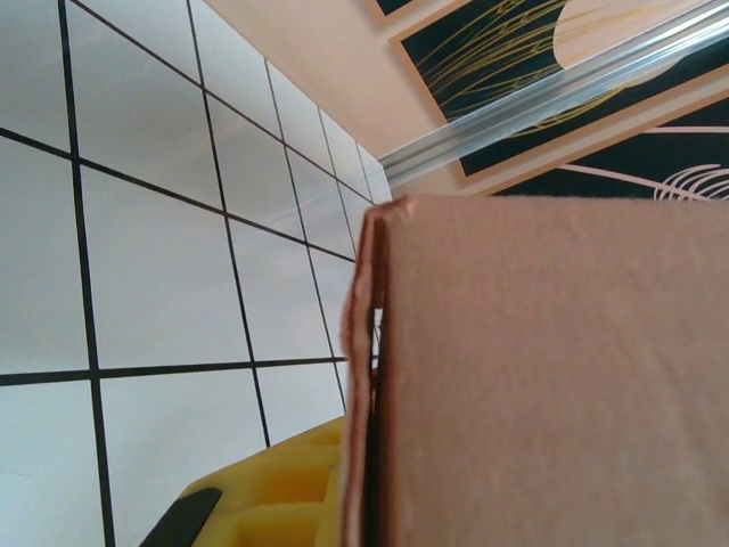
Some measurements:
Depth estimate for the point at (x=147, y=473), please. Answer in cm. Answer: I'd say 18.6 centimetres.
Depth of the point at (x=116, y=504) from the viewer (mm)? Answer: 171 millimetres from the camera.
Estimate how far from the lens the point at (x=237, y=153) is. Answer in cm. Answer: 33.4 centimetres.
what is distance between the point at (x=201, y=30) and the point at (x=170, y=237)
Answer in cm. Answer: About 19.7 centimetres, straight-line.
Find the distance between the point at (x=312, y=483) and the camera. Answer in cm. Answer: I'd say 7.1 centimetres.
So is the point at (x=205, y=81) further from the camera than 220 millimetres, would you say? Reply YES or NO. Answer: YES
